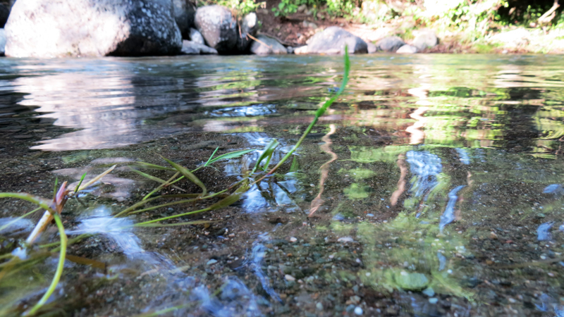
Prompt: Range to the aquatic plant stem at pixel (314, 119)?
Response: 19.1 inches.

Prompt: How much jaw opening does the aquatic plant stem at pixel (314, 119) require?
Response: 0.2 inches.

